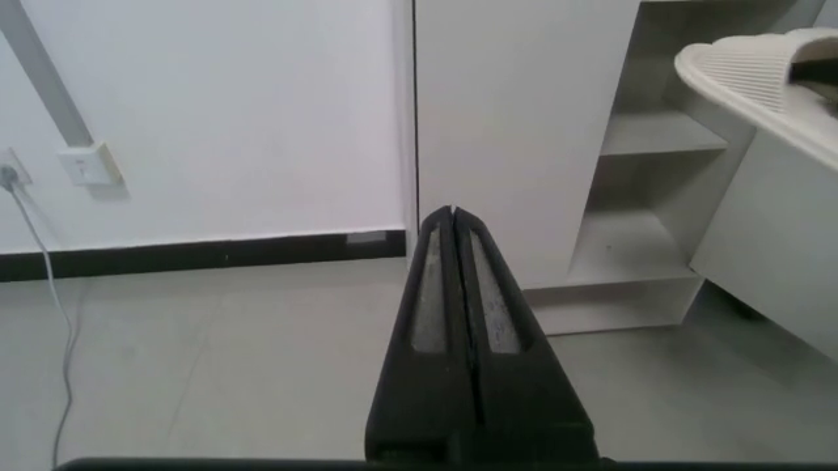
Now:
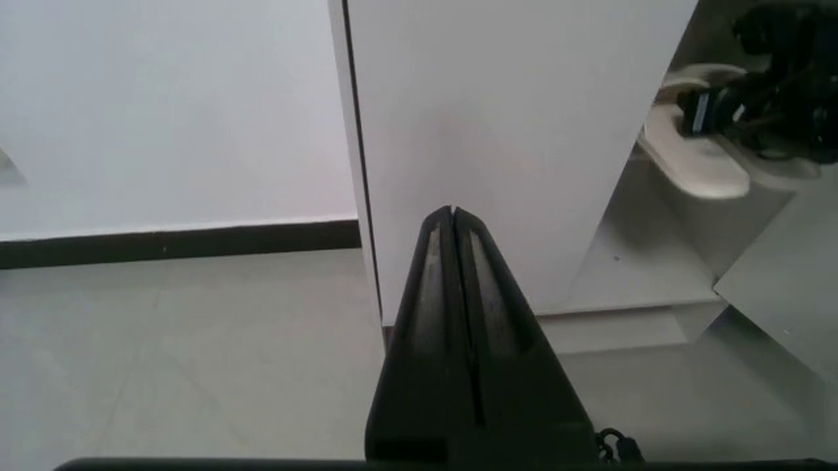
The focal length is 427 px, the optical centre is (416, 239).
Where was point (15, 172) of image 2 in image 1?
[123, 188]
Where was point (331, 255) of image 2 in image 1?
[369, 261]
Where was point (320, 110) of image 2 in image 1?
[369, 136]
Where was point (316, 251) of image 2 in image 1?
[356, 258]
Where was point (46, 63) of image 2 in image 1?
[169, 101]
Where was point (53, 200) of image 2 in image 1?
[146, 213]
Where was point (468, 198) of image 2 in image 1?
[494, 175]
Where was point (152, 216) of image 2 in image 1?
[223, 227]
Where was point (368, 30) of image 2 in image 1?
[436, 54]
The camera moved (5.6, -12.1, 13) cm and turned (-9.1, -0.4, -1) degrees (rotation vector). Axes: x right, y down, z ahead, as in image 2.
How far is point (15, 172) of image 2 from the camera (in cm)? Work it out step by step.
Match in image 1: (123, 188)
Lens distortion: small
Corrected for the turn = (123, 188) rotated by (9.1, 0.4, 1) degrees = (119, 112)
Parallax in x = 119 - 15 = 104 px
Pixels from centre = 119 - 416 = -297 px
Depth = (focal length · move right - pixels from centre · move ahead) / parallax = (427 · 5.6 - (-297) · 13) / 104 = (2391.2 - (-3861)) / 104 = 6252.2 / 104 = 60.1 cm
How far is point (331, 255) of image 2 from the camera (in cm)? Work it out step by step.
Match in image 1: (369, 261)
Lens distortion: small
Corrected for the turn = (369, 261) rotated by (9.1, 0.4, 1) degrees = (372, 192)
Parallax in y = 192 - 255 = -63 px
Pixels from centre = 192 - 239 = -47 px
Depth = (focal length · move down - pixels from centre · move ahead) / parallax = (427 · (-12.1) - (-47) · 13) / (-63) = (-5166.7 - (-611)) / (-63) = -4555.7 / (-63) = 72.3 cm
